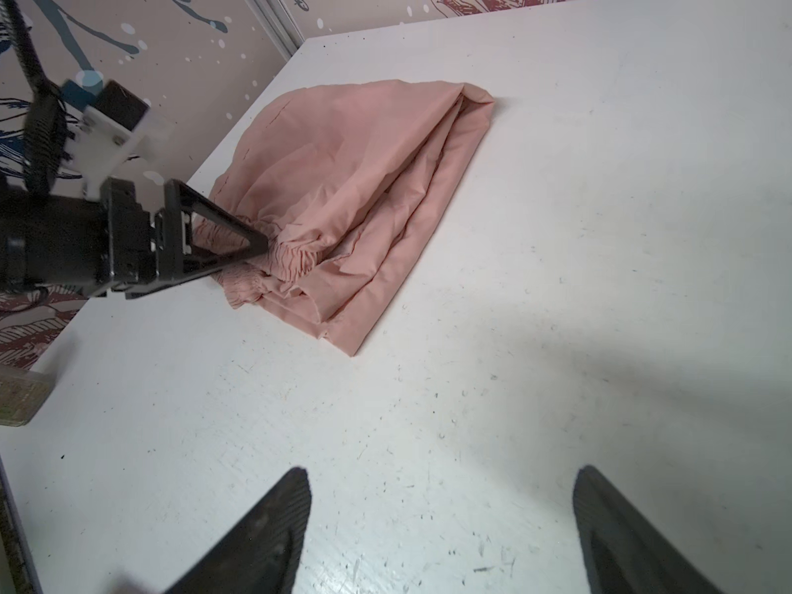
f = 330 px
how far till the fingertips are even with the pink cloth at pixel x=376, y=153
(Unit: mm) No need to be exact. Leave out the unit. 249
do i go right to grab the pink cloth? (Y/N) N.
